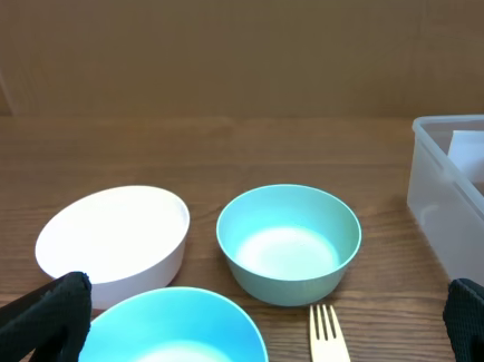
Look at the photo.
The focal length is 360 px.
The lateral correction needed for the bowl at 288,227 is to the right.
The lateral correction needed for the pale fork at 330,334 is to the right.
From the look of it, the bowl at 288,227 is 0.356 m from the camera.
The pale fork at 330,334 lies ahead of the gripper tips, along the gripper axis, by 0.110 m.
For the arm to point straight at the pale fork at 330,334, its up/down shift in the gripper's own frame is 0.156 m down.
